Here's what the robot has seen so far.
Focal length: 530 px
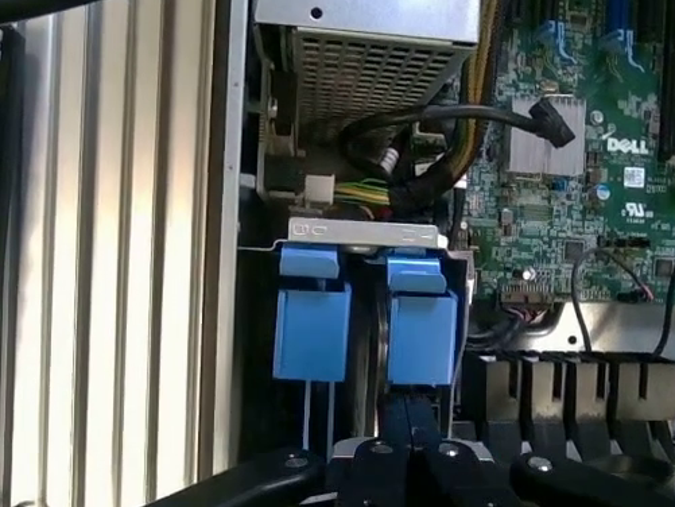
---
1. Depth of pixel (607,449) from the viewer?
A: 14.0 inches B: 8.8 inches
B
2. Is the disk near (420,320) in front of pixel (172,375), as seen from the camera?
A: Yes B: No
A
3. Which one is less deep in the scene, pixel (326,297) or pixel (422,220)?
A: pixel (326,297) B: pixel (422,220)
A
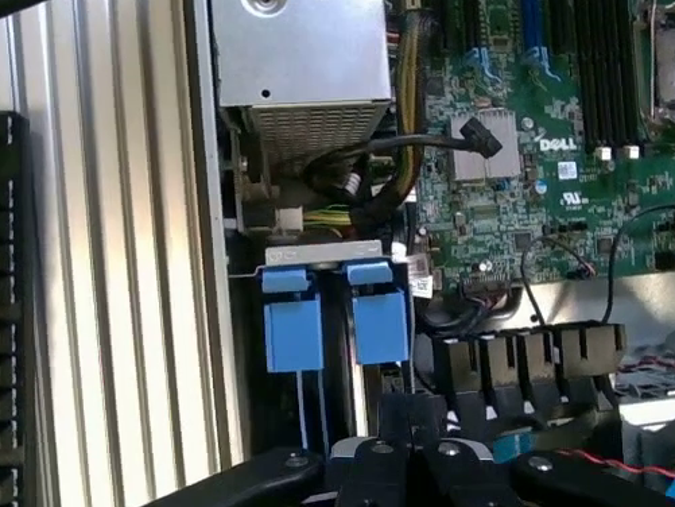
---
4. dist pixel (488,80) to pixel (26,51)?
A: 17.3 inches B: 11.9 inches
B
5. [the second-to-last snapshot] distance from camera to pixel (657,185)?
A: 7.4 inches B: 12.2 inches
B
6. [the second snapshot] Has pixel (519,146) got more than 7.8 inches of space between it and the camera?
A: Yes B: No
A
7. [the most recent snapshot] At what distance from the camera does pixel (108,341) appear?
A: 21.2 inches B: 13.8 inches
B
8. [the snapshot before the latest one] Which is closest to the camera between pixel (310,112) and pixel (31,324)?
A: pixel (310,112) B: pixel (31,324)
A
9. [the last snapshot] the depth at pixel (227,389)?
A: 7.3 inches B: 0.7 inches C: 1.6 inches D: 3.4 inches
A
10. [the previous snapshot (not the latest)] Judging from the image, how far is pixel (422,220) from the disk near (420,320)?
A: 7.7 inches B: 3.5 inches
B
